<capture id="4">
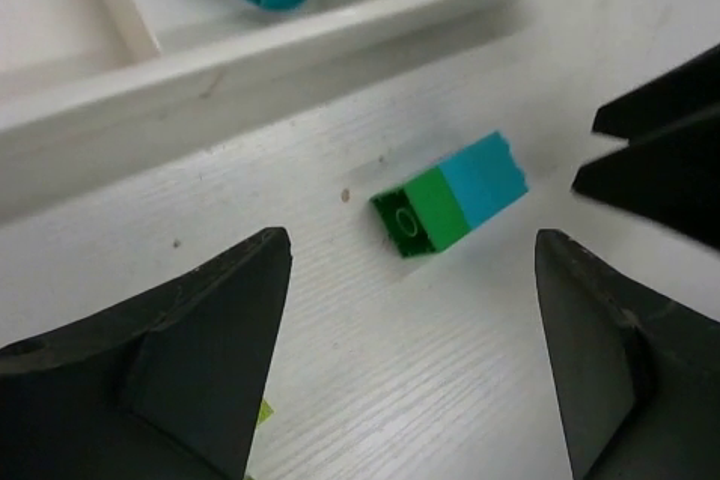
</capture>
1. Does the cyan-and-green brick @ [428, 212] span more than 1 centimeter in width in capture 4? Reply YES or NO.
YES
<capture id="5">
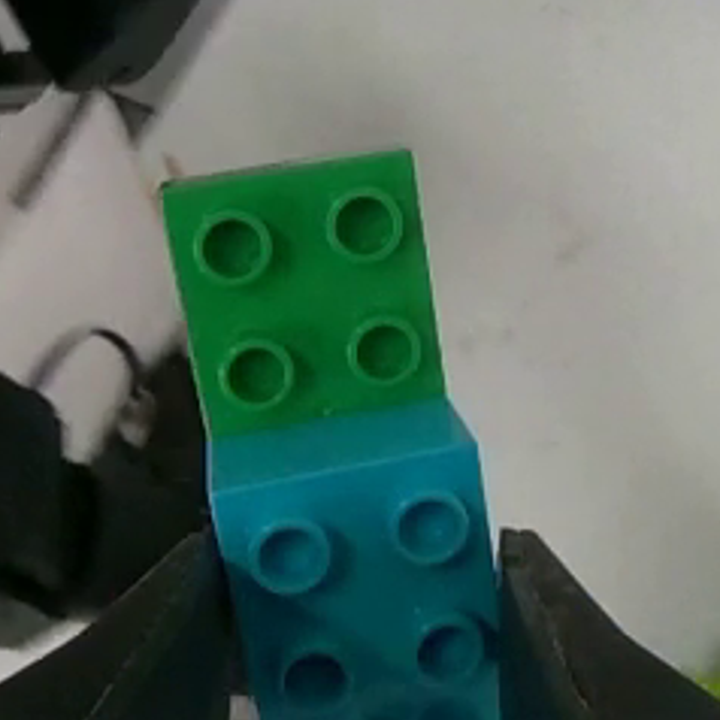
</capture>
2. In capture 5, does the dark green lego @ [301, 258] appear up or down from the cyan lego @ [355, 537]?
up
